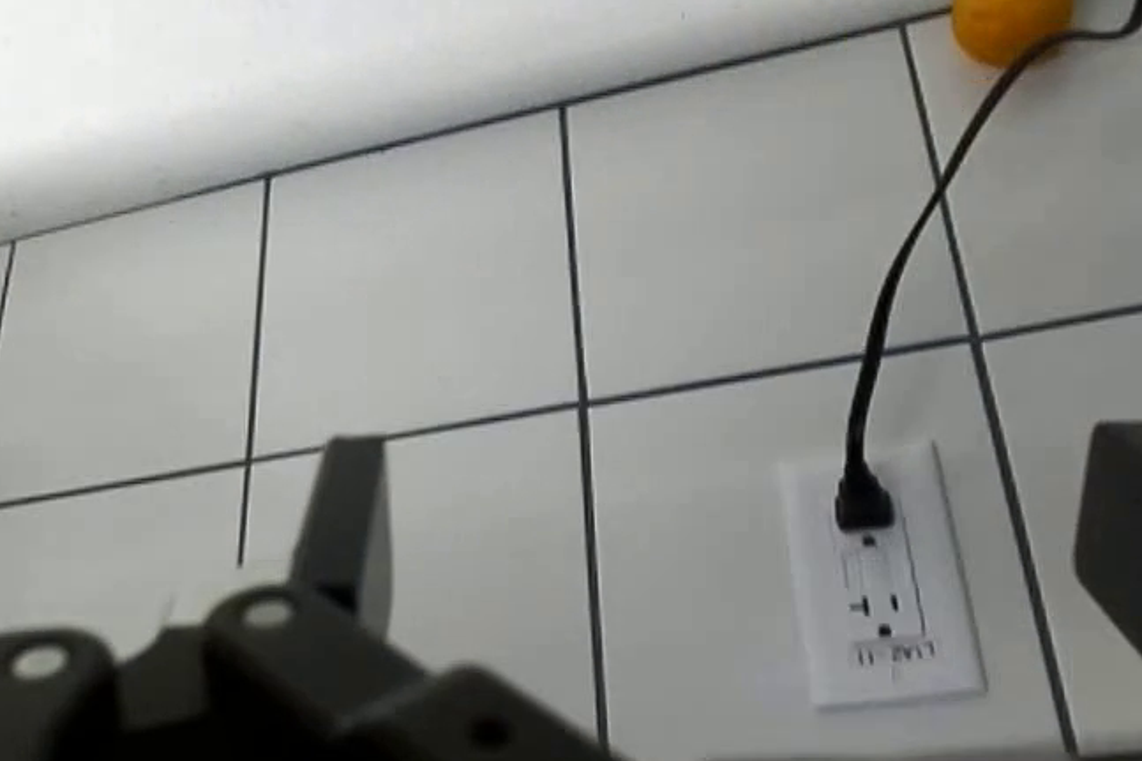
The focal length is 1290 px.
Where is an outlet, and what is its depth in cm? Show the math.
Location: (888, 578)
Endpoints: (792, 593), (960, 566)
Span in pixels = √((960 − 792)² + (593 − 566)²) = 170 px
Physical span ≈ 7.6 cm
Depth = focal length × physical span / span in pixels = 1290 × 7.6 / 170 = 57.7 cm
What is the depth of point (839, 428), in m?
0.638
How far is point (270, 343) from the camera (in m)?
0.786
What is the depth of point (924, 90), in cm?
71.2
